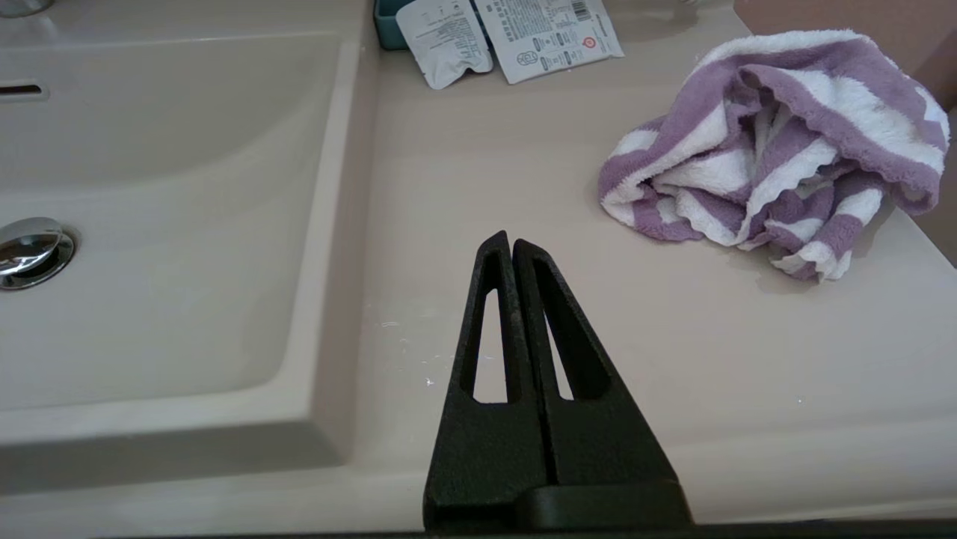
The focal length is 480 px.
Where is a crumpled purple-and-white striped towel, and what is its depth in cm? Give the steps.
Position in the image: (777, 150)
Opposite edges: (751, 249), (811, 31)
Size in the image = sqrt((811 - 751)^2 + (249 - 31)^2) = 226 px
Actual size ≈ 13.3 cm
Distance = focal length * actual size / size in the image = 480 * 13.3 / 226 = 28.2 cm
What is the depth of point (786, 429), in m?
0.234
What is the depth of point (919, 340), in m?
0.258
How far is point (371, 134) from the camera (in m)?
0.365
